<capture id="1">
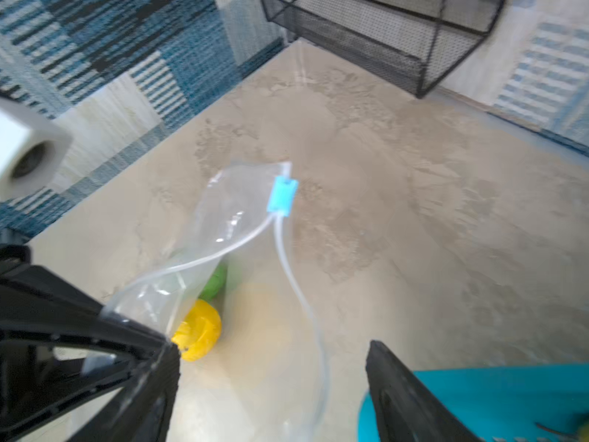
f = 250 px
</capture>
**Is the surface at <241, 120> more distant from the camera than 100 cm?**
nope

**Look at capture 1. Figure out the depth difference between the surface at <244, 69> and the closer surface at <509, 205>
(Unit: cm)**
27.1

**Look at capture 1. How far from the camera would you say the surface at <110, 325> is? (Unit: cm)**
11.4

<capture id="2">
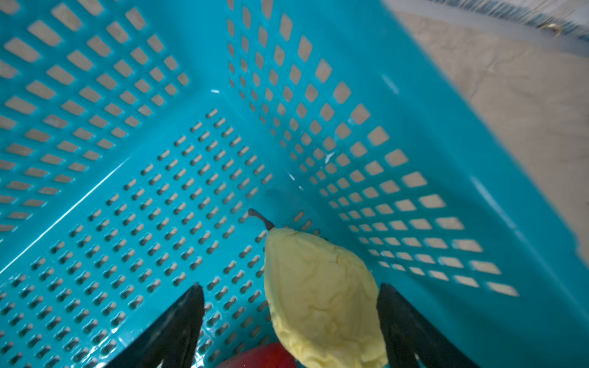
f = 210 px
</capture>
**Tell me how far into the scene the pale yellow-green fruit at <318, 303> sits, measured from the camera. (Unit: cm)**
10.3

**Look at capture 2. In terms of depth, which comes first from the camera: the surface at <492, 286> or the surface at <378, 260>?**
surface at <492, 286>

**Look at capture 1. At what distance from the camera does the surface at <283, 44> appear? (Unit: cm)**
61.1

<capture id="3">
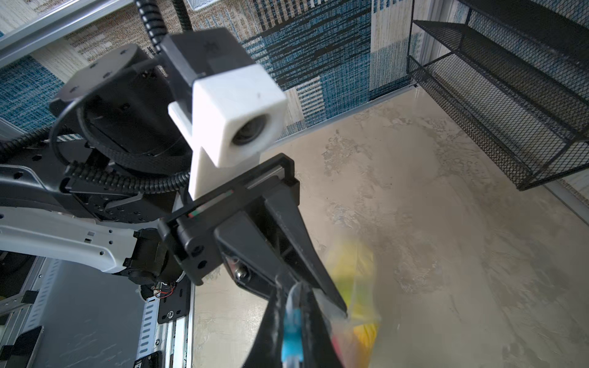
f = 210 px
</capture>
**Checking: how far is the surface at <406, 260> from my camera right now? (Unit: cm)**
36.9

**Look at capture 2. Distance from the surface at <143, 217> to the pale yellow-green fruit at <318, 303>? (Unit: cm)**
13.3

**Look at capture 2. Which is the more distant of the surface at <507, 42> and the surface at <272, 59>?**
surface at <507, 42>

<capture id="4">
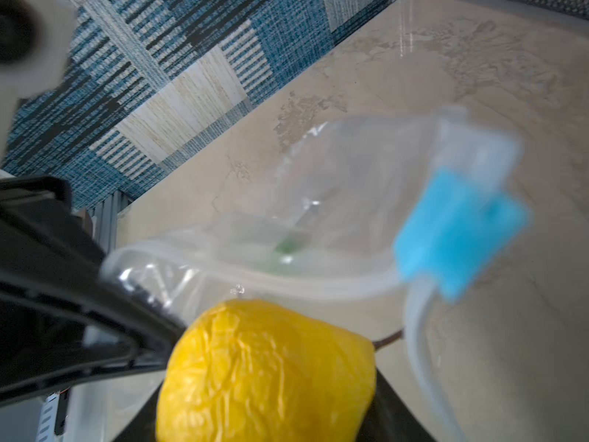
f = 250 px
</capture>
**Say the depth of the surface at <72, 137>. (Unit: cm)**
44.0

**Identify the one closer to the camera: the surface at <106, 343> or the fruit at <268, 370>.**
fruit at <268, 370>

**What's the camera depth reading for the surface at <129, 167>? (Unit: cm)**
52.2

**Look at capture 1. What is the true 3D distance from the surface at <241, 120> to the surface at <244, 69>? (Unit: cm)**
20.4

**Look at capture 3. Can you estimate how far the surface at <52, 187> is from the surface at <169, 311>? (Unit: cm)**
37.9

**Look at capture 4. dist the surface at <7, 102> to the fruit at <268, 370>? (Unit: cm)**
12.6

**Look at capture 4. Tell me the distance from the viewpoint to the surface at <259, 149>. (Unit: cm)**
41.8

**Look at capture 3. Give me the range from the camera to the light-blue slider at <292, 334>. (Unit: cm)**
6.6

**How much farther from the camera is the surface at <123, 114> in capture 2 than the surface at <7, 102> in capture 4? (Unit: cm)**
4.6

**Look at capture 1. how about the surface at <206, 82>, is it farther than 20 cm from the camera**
yep

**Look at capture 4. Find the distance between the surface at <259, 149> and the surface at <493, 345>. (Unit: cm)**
36.2

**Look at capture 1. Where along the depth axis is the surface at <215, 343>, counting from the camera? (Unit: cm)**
29.0

